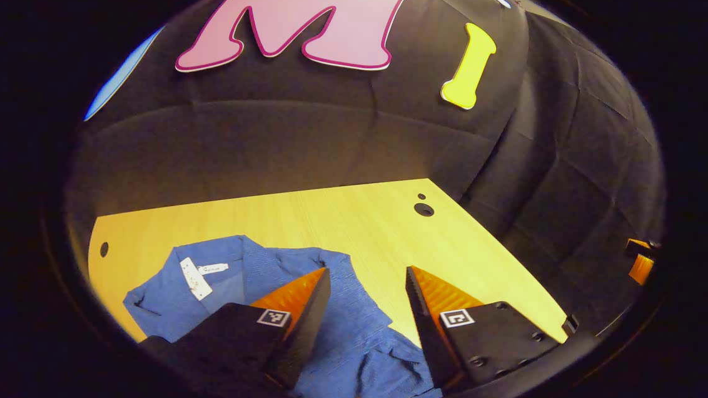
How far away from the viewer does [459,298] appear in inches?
3.43

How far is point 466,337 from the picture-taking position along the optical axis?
0.163 feet

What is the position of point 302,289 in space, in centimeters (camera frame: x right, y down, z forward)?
(-3.3, 6.3, 11.0)

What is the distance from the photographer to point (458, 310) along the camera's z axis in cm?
6.9

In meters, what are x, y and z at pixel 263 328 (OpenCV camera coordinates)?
(-0.039, 0.061, 0.060)

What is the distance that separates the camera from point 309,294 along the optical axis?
0.343 feet

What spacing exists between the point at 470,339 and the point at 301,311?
8.1cm

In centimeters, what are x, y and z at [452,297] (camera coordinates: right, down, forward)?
(5.4, 6.3, 9.0)

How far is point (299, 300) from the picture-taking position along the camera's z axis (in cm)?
9.6

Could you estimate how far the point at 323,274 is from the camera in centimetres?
13.3

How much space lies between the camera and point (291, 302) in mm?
94

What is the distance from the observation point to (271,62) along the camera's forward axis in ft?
0.633

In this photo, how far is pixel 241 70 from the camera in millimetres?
182
